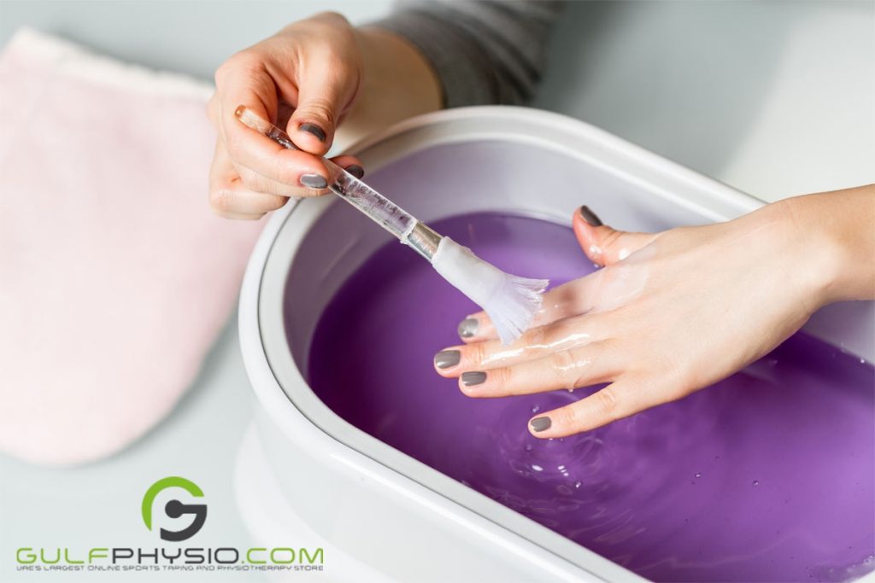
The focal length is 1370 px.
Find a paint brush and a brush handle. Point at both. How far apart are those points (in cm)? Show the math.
Paint brush: at (431, 245), depth ≈ 65.7 cm
Brush handle: at (344, 184), depth ≈ 66.7 cm
Offset in the image plane ≈ 5.2 cm
Depth offset = 66.7 - 65.7 = 1.0 cm
Total distance = √(offset in the image plane² + depth offset²) = √(5.2² + 1.0²) = 5.3 cm
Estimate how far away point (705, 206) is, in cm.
70.9
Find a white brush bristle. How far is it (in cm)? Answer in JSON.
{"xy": [490, 288], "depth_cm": 65.8}
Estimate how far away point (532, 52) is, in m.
0.915
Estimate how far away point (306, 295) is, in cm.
73.3
